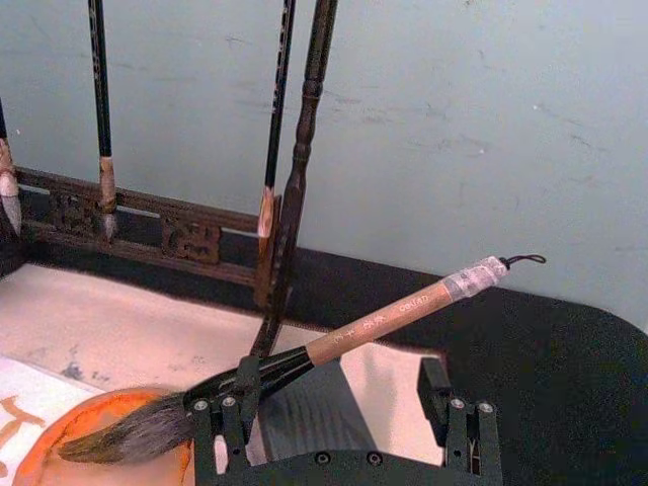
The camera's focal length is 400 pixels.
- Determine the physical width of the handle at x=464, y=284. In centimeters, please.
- ~1.3 cm
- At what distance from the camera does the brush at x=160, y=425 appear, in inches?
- ~8.3 in
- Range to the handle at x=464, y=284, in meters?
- ~0.207 m
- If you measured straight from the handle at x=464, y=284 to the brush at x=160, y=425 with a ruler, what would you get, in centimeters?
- ~17.8 cm
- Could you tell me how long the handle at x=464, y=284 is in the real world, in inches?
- ~4.5 in
